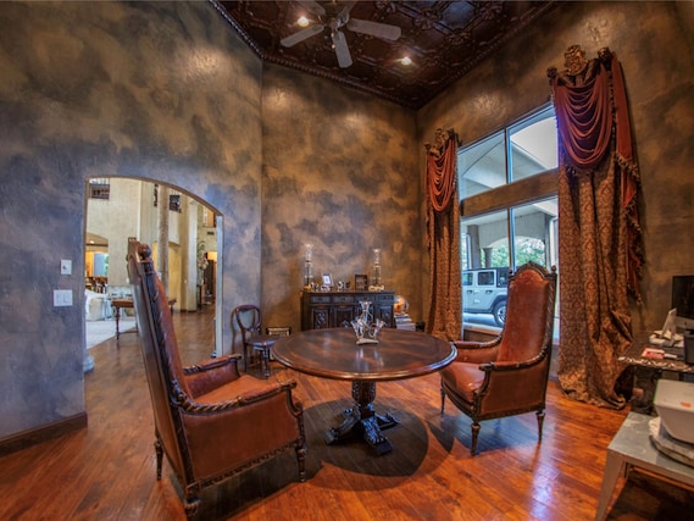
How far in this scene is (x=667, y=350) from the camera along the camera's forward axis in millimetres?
1891

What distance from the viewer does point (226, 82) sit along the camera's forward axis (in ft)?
13.9

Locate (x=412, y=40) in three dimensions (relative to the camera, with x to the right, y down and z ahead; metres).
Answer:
(1.02, -3.30, 4.41)

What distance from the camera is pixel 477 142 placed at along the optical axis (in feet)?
15.8

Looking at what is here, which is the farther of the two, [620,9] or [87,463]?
[620,9]

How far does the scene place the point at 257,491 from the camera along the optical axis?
72.2 inches

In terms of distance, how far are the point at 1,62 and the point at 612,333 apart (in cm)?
583

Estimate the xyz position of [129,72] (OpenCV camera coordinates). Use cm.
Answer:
(-221, -193, 320)

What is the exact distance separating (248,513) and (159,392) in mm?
828

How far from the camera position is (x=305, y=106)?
5.15m

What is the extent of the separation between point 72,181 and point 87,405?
7.20 ft

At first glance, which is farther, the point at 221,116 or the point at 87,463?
the point at 221,116

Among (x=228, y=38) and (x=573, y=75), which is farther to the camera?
(x=228, y=38)

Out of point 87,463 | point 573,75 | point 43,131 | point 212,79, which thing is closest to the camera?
point 87,463

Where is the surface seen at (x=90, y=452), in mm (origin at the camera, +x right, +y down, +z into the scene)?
(-1882, 1421, 2330)

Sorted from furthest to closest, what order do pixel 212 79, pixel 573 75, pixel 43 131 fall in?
pixel 212 79 → pixel 573 75 → pixel 43 131

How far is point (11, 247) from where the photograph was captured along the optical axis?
2448 millimetres

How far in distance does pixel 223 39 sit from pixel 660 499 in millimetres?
6206

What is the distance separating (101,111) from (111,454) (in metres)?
2.96

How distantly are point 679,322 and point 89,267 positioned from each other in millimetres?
18623

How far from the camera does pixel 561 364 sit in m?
3.21

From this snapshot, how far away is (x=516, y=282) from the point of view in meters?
2.71

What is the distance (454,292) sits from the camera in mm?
4991
